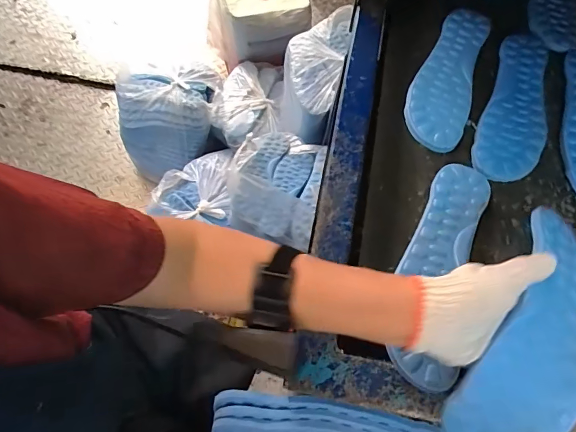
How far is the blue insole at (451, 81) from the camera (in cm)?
55.0
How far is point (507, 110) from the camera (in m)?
0.54
